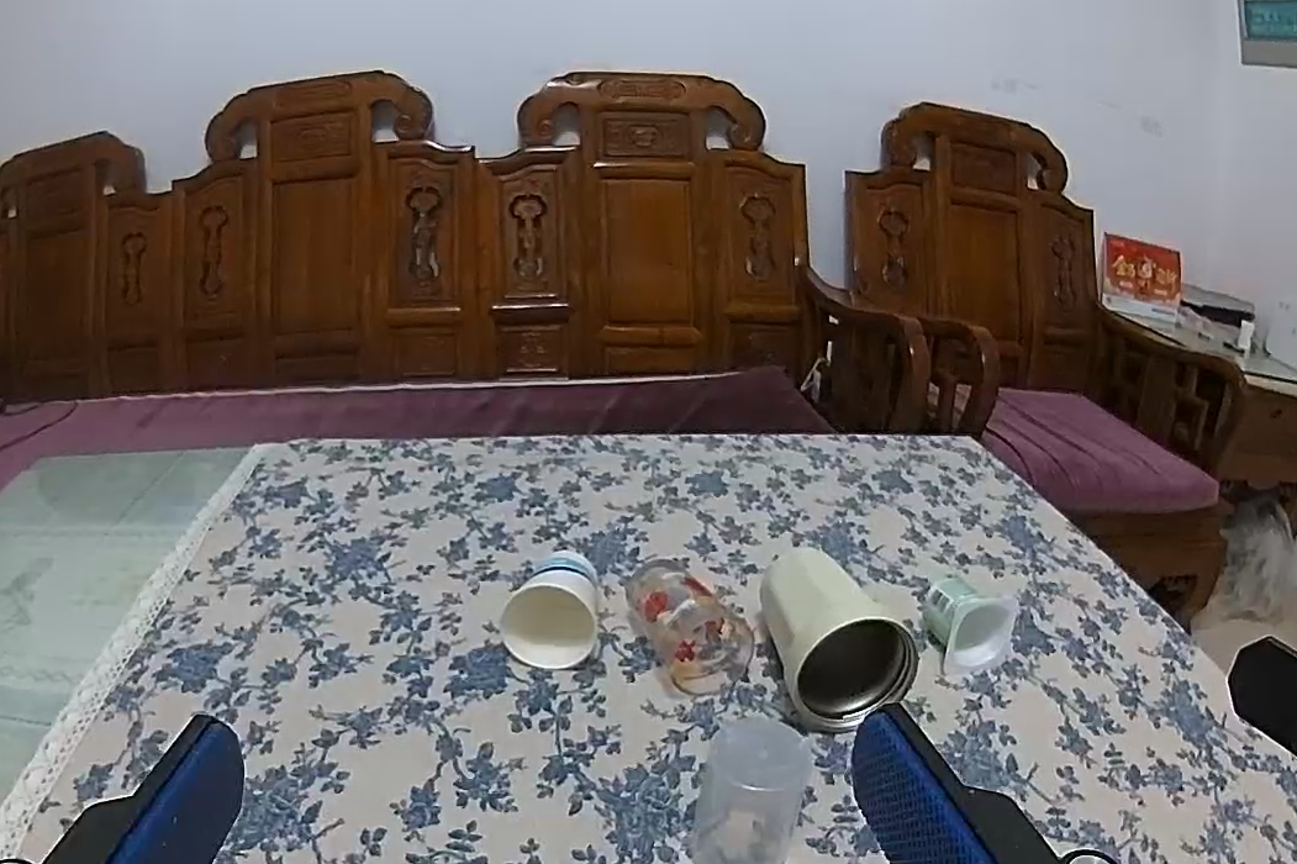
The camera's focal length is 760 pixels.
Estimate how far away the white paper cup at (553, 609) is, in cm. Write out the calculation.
True span ≈ 6.6 cm
Opposite edges: (506, 605), (597, 613)
Span in pixels = sqrt((597 - 506)^2 + (613 - 605)^2) = 91 px
Depth = focal length * true span / span in pixels = 760 * 6.6 / 91 = 55.1 cm
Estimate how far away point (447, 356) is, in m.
1.57
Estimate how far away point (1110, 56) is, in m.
1.31
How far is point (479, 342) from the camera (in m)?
1.57
